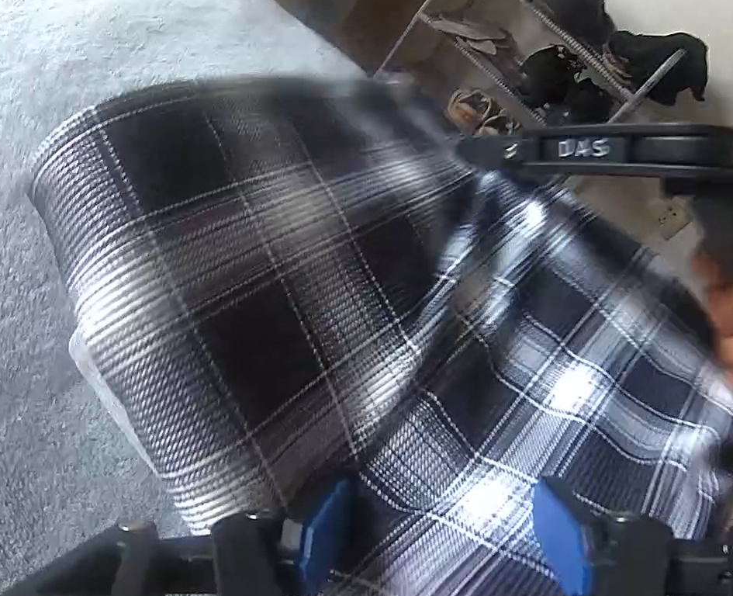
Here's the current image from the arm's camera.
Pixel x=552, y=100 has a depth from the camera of 1011 mm.
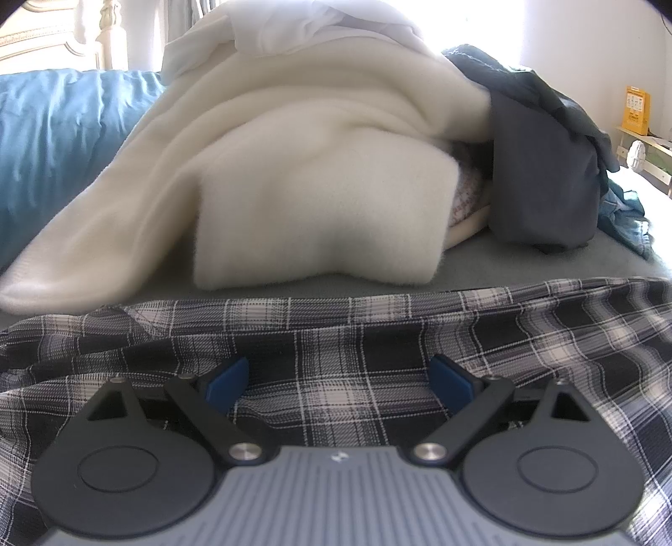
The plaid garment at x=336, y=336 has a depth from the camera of 140 mm.
